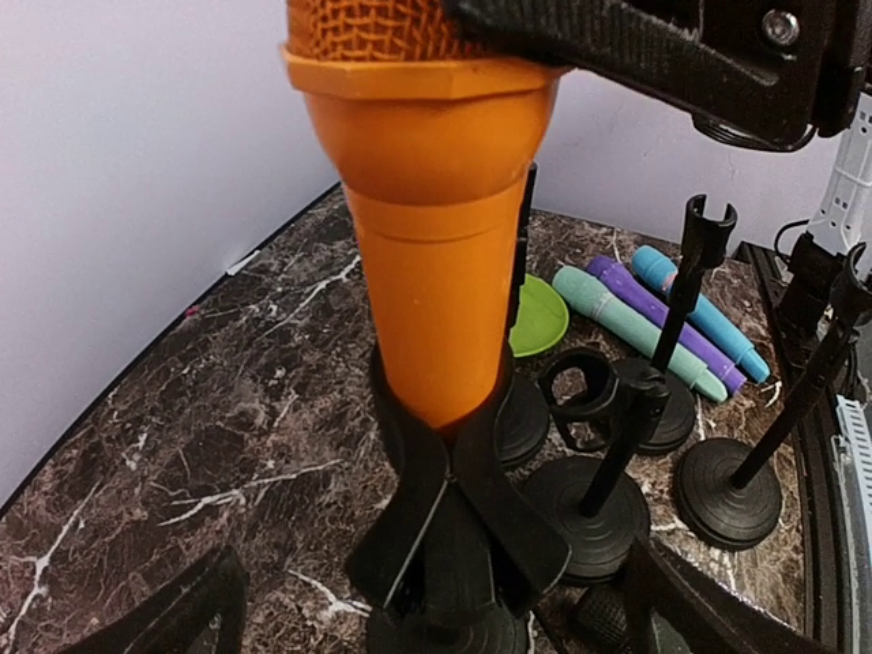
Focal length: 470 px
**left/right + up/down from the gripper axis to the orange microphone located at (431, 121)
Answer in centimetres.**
left 0.2; up 8.9

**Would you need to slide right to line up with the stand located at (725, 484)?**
yes

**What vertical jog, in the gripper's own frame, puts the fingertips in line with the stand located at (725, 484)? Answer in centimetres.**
down 16.6

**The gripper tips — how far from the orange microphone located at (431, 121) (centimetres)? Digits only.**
8.9

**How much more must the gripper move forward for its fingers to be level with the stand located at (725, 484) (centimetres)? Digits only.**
18.3

